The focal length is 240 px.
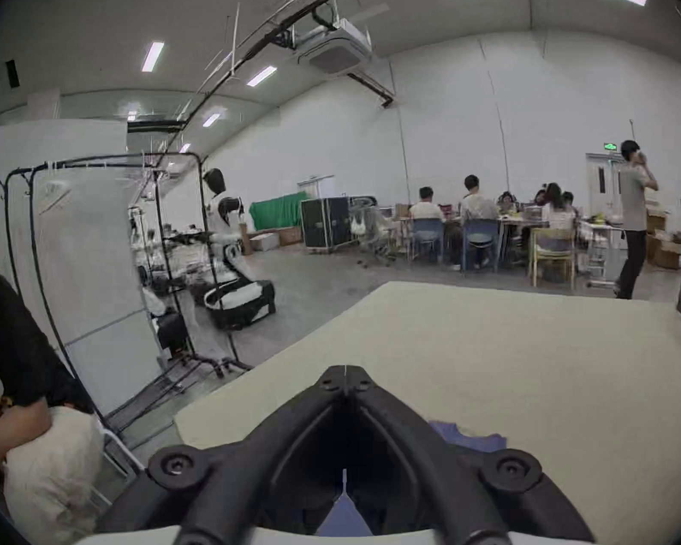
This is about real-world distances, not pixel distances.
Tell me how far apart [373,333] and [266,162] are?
9.810 metres

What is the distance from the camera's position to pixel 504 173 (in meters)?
4.426

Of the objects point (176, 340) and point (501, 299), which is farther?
point (176, 340)

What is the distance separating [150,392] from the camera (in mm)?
1189

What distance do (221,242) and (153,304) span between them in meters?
0.823

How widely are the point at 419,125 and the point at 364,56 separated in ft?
10.570

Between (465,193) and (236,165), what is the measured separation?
1002.2 cm

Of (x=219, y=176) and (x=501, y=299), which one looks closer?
(x=501, y=299)

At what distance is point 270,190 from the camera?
9328mm

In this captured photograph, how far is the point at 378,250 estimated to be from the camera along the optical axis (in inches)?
165.61

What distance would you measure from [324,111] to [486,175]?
536.8 centimetres

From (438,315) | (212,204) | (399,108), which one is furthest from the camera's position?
(399,108)

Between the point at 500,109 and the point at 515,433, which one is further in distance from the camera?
the point at 500,109

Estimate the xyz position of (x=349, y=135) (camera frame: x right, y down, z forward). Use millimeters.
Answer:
(265, -4097, 6537)

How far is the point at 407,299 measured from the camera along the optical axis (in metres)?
1.314

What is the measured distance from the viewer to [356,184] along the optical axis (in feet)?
22.636

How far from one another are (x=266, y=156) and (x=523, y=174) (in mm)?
8965

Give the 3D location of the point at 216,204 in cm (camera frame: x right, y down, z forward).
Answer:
(-114.4, -61.4, 200.7)

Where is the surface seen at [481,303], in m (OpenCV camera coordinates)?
(0.730, 0.165, 1.120)

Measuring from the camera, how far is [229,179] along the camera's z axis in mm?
10856

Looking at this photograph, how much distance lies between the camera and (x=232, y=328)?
85.03 inches

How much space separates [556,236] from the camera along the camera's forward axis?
6.582 ft

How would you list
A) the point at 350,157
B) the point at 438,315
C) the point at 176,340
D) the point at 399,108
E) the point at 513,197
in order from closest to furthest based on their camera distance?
the point at 438,315 → the point at 176,340 → the point at 513,197 → the point at 399,108 → the point at 350,157
